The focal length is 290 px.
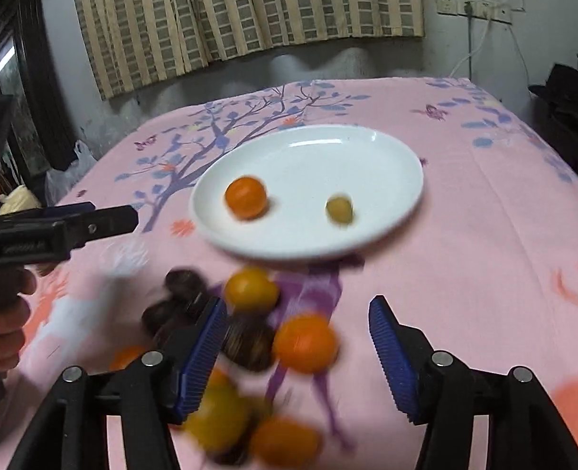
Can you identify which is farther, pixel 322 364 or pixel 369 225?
pixel 369 225

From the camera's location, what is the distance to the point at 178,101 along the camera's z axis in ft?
3.753

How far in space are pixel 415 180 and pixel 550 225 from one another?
154 mm

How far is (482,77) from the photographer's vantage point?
84.8cm

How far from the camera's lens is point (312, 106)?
0.535 m

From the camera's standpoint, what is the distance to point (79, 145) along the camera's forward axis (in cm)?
108.0

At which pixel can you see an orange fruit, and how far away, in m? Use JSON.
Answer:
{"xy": [304, 343], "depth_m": 0.167}

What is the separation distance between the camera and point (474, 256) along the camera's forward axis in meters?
0.212

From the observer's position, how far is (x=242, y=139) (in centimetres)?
48.5

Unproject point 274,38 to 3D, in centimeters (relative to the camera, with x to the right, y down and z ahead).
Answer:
(-6.2, -73.0, 91.0)

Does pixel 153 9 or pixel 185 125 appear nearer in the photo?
pixel 185 125

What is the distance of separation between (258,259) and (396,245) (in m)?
0.125

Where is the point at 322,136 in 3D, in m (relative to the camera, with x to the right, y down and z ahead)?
(0.047, -0.137, 0.393)

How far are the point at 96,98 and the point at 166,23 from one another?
67.0cm

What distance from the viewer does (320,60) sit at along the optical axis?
0.966m

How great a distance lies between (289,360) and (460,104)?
1.766 ft

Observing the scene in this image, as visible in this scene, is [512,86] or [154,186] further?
[512,86]

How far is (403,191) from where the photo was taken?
0.920 feet
